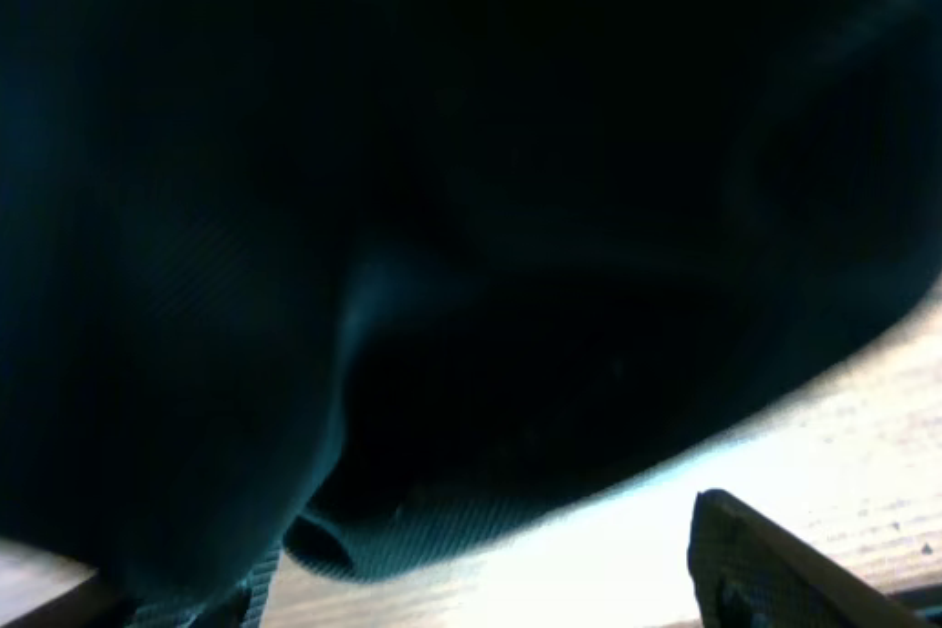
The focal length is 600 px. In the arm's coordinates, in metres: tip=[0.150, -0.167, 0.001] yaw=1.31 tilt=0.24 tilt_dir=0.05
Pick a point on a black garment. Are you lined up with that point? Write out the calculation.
Black garment: pixel (384, 241)
Going straight down, the gripper lands at: (484, 510)
Offset right in the image ~ -0.013 m
Offset up in the image ~ 0.043 m
Image right, in the arm's axes = (cos(yaw), sin(yaw)) = (cos(1.31), sin(1.31)) = (0.258, 0.966)
Image up, in the arm's axes = (-sin(yaw), cos(yaw)) = (-0.966, 0.258)
Move = offset right * image right + offset up * image up = -0.013 * (0.258, 0.966) + 0.043 * (-0.966, 0.258) = (-0.045, -0.001) m
Goal = tip + move = (0.150, -0.167) + (-0.045, -0.001) = (0.105, -0.168) m
Length of the move = sqrt((-0.045)**2 + (-0.001)**2) = 0.045 m
Lined up (within 0.02 m)? 0.045 >= 0.02, so no
